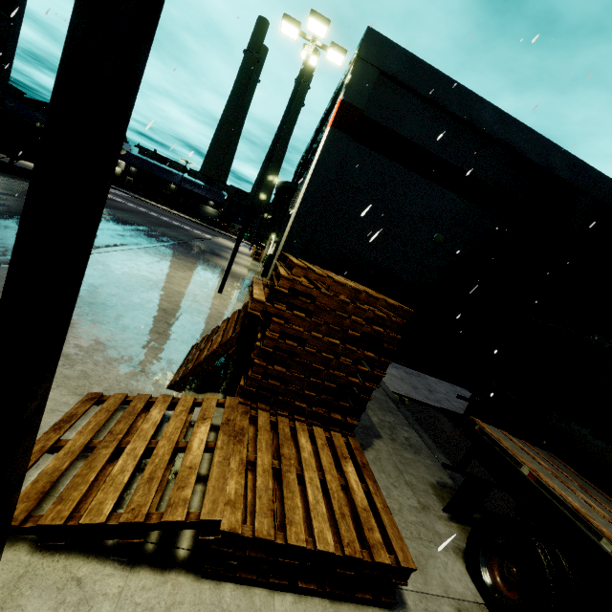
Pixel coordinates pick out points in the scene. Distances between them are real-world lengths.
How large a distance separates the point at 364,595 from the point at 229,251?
2911 cm

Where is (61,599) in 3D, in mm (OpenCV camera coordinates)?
(-1720, 2063, 2154)

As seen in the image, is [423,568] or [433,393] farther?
[433,393]

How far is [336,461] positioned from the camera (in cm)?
439

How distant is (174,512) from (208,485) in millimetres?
355

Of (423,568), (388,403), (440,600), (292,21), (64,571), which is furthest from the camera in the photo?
(292,21)

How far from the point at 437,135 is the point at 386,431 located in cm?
1150

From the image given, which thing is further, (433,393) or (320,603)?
(433,393)

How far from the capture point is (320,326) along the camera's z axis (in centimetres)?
444

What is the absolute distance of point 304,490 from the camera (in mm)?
3619

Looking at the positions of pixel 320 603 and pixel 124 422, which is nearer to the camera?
pixel 320 603

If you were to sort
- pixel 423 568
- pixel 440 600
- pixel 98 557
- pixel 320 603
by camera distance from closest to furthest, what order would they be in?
pixel 98 557, pixel 320 603, pixel 440 600, pixel 423 568

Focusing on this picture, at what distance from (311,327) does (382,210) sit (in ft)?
31.6

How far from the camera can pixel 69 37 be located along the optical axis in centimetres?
102

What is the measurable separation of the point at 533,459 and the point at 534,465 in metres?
0.35

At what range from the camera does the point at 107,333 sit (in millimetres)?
5852

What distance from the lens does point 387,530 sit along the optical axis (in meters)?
3.26

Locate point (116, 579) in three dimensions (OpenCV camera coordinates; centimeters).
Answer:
(-147, 213, 238)

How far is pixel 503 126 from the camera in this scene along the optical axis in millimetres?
12156

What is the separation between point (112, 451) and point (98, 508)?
70 centimetres

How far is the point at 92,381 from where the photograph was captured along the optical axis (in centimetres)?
441

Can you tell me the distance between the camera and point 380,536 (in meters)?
3.13

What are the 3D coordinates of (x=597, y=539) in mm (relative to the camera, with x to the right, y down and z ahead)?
(3002, 2410, 3154)
